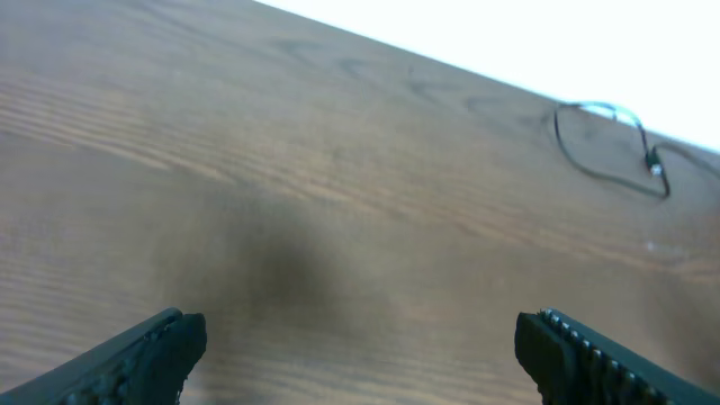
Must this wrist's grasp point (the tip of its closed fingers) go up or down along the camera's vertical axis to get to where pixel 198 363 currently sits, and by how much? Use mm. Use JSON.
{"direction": "down", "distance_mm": 82}

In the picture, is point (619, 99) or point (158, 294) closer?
point (158, 294)

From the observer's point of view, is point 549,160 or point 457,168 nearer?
point 457,168

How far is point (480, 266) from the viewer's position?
1.296 ft

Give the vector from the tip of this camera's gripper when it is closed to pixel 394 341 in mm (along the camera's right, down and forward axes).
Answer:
(28, 87, 222)

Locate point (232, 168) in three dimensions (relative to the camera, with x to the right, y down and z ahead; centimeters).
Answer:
(-13.0, -3.5, 36.5)

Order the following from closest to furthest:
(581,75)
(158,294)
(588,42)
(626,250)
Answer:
(158,294)
(626,250)
(588,42)
(581,75)

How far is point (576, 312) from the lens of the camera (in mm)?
401

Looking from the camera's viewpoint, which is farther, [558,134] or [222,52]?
[558,134]

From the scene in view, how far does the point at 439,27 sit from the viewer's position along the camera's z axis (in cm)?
57.3

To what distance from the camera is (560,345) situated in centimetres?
8.1

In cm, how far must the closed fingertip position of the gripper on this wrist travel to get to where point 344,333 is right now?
22.6

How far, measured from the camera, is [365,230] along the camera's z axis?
37.4 centimetres

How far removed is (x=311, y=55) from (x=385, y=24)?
0.14 metres

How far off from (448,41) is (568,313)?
0.44m

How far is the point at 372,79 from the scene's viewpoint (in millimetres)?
524

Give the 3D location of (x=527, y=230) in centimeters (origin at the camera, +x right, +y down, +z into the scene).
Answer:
(20.3, 3.3, 45.1)

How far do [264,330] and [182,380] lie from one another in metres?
0.21

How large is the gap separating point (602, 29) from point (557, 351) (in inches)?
26.46

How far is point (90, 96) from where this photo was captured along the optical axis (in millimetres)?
359

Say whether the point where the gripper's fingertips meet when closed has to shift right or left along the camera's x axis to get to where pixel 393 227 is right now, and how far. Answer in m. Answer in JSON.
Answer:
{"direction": "right", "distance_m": 0.033}

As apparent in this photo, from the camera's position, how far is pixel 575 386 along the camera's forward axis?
0.08 m

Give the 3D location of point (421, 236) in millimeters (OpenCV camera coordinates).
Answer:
(63, 36, 392)

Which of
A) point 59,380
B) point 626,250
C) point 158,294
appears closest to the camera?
point 59,380

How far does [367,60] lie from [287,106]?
175 millimetres

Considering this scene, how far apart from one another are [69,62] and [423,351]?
1.493 feet

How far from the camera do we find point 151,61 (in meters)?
0.41
